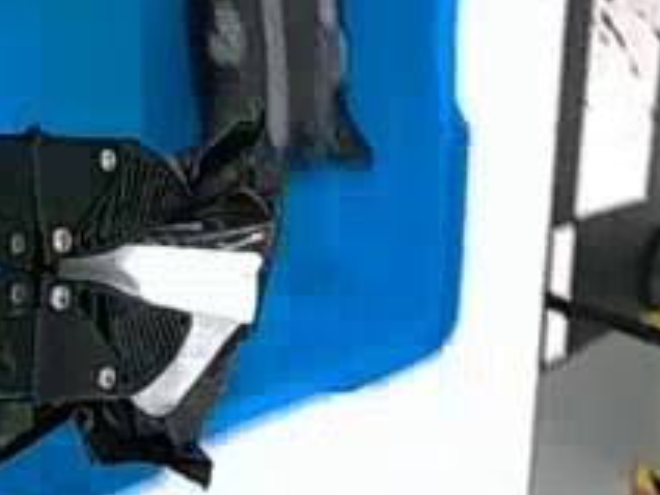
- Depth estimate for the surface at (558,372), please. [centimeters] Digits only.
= 201
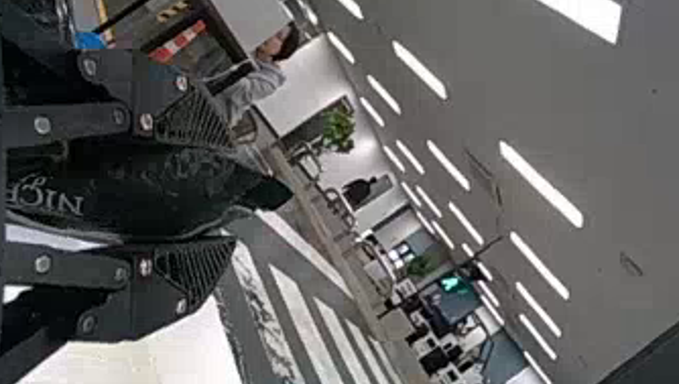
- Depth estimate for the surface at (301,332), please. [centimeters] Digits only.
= 359
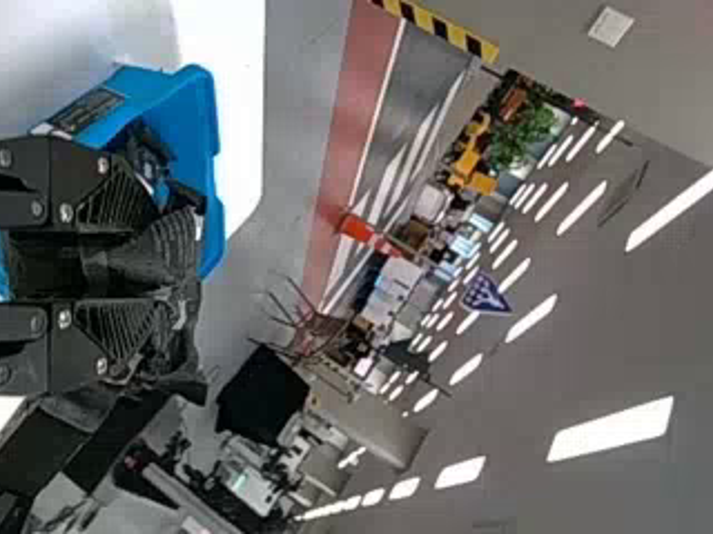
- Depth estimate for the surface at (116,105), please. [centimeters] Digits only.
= 35
